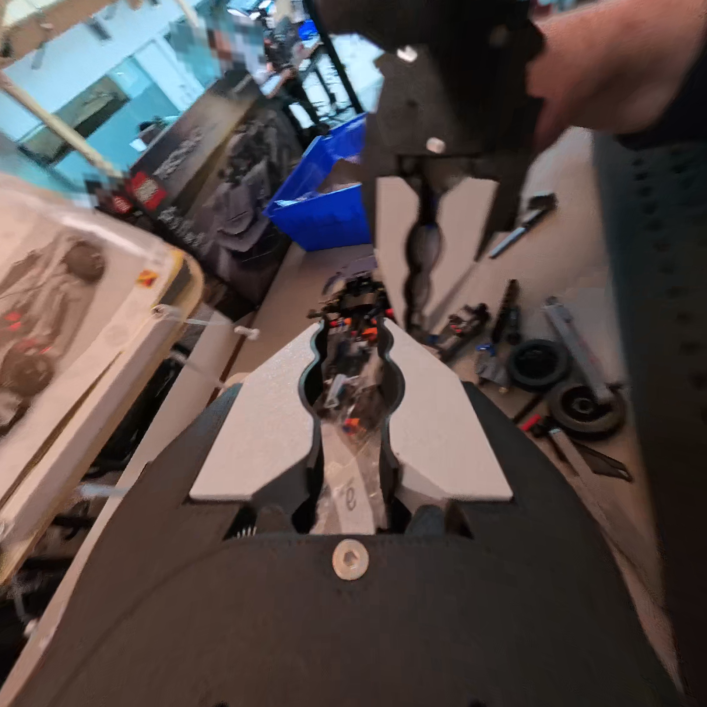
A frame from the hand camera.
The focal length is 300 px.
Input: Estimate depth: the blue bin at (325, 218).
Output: About 0.456 m.
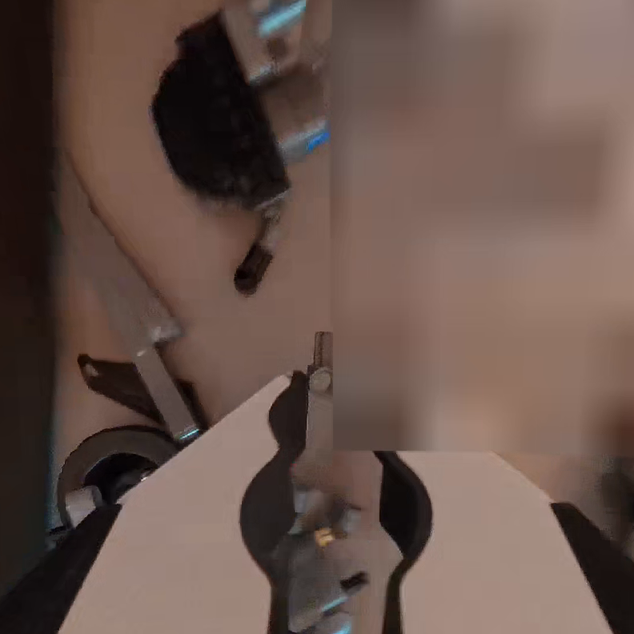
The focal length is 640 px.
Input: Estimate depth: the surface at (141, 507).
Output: About 0.090 m.
